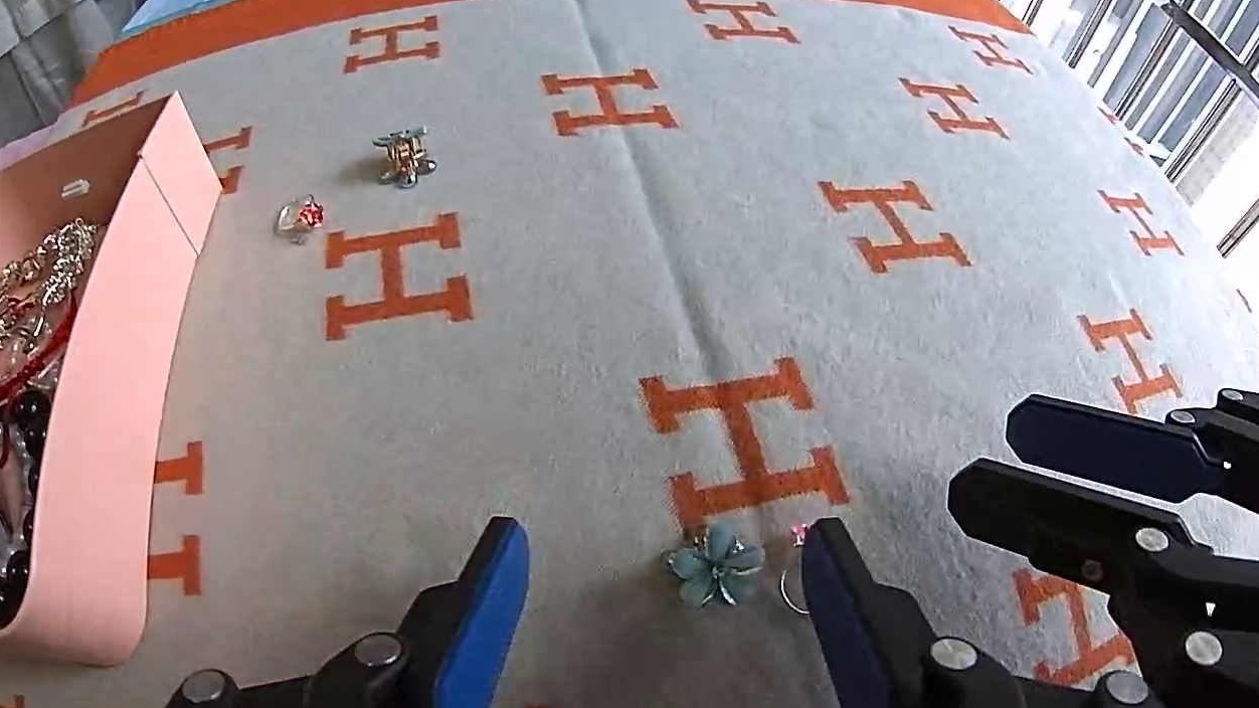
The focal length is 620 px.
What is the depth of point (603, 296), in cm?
17.9
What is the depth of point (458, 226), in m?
0.186
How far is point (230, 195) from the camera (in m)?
0.186
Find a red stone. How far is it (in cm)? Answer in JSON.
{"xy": [306, 216], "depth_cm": 17.7}
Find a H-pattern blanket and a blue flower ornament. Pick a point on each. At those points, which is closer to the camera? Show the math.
H-pattern blanket: at (860, 120), depth ≈ 24.1 cm
Blue flower ornament: at (716, 565), depth ≈ 14.3 cm
Compare the depths: 14.3 < 24.1
Closer to the camera: blue flower ornament
